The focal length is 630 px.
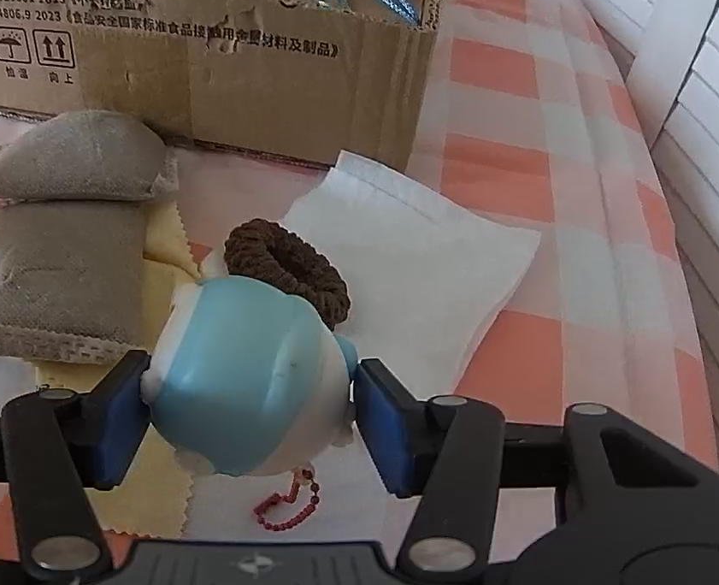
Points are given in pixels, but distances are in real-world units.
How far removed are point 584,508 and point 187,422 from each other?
0.071 meters

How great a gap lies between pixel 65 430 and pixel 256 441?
3.7 centimetres

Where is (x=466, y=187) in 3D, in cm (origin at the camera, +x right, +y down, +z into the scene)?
(5.2, -4.9, 30.3)

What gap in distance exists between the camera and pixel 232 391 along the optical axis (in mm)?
111

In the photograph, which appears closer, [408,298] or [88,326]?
[88,326]

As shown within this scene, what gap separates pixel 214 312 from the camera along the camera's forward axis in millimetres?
117

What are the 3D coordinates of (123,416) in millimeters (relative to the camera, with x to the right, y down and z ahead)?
(-39, 22, 101)

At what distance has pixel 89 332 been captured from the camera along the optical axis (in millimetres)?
199

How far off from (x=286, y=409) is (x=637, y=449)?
60 millimetres

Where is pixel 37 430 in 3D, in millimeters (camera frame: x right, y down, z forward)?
(-44, 20, 79)

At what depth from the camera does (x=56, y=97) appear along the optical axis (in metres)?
0.270

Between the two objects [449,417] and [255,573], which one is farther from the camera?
[449,417]

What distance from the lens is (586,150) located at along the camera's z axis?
345 millimetres

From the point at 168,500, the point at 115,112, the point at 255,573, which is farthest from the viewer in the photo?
the point at 115,112

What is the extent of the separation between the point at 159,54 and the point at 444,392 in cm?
17.8

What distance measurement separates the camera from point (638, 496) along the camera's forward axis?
2.74 inches

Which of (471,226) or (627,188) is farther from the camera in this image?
(627,188)

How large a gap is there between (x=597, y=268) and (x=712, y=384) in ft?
0.641

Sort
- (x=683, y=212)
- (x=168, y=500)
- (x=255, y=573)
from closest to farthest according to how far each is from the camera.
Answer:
(x=255, y=573)
(x=168, y=500)
(x=683, y=212)

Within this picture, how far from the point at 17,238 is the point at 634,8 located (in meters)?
0.478

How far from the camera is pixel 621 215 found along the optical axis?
0.315m

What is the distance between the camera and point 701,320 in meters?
0.405

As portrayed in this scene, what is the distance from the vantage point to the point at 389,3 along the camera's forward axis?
379 mm
